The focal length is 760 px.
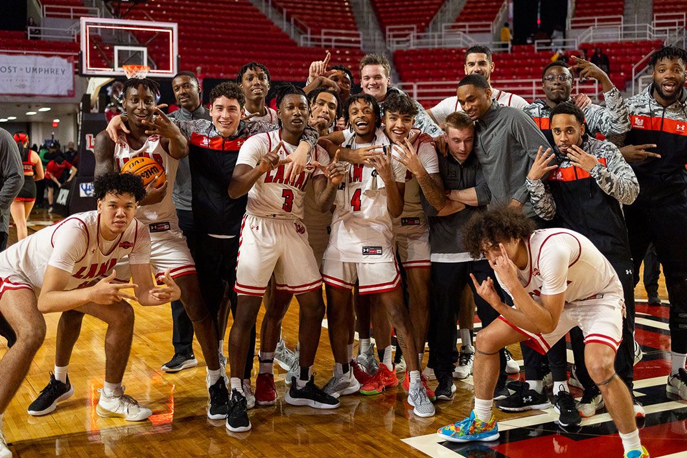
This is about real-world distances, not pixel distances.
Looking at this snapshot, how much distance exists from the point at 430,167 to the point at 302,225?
891 millimetres

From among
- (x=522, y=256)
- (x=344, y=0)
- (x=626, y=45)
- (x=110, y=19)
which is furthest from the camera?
(x=344, y=0)

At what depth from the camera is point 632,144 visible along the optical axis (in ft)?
16.3

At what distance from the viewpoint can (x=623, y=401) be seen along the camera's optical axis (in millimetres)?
3542

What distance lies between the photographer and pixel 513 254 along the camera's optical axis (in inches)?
145

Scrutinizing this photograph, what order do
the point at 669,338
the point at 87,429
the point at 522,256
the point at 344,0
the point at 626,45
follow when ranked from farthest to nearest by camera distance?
1. the point at 344,0
2. the point at 626,45
3. the point at 669,338
4. the point at 87,429
5. the point at 522,256

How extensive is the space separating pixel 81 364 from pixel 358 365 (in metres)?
2.20

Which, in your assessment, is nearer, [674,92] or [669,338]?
[674,92]

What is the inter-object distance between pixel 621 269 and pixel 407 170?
56.7 inches

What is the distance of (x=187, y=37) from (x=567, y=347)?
60.2ft

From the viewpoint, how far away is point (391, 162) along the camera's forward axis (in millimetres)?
4762

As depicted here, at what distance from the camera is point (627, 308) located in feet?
14.9

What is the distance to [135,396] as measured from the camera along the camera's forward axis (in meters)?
5.09

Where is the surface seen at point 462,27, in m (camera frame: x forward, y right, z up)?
(25.43, 3.97, 6.73)

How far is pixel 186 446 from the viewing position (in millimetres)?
4143

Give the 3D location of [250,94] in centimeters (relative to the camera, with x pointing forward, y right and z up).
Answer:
(538, -65, 94)

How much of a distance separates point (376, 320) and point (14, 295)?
2.26 meters

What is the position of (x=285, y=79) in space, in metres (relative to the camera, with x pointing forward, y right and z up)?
(20.78, -1.57, 4.07)

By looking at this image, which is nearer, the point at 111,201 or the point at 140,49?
the point at 111,201

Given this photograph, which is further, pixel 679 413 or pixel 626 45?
pixel 626 45

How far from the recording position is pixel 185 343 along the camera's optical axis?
5.86m

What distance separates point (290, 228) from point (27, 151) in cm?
868

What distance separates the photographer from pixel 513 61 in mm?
22581
